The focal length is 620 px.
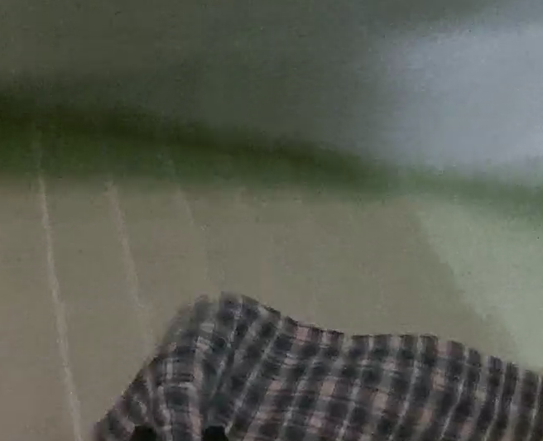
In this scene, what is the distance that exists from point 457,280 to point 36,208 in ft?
0.911

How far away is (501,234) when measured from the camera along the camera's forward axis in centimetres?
48.7

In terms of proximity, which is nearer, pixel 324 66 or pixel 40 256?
pixel 40 256

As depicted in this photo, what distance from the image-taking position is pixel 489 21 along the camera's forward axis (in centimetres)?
33.6

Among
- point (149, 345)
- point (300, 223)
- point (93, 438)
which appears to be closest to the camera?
point (93, 438)

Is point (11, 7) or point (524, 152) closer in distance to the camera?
point (11, 7)

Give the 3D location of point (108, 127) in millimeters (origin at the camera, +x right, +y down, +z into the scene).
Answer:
(-96, -57, 360)

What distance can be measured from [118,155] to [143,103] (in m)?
0.035

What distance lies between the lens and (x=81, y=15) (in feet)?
0.810

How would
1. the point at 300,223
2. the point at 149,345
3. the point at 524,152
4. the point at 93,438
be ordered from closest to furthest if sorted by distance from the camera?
the point at 93,438 → the point at 149,345 → the point at 300,223 → the point at 524,152

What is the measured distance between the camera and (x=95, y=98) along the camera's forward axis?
0.320m

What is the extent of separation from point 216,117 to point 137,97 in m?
0.054

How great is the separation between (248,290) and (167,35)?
0.135 meters

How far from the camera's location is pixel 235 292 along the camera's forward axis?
1.036 ft

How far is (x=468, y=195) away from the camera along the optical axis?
1.658ft

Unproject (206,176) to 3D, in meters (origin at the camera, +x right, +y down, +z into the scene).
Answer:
(-0.038, -0.026, 0.369)

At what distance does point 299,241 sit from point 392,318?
0.072 m

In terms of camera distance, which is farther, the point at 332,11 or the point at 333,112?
the point at 333,112

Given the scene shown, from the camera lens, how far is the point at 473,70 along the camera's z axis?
1.248ft

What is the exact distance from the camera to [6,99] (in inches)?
11.35

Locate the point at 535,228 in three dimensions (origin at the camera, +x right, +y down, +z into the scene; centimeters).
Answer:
(24.1, 0.2, 52.8)

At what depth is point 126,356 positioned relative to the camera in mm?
263

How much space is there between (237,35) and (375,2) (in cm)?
7.2
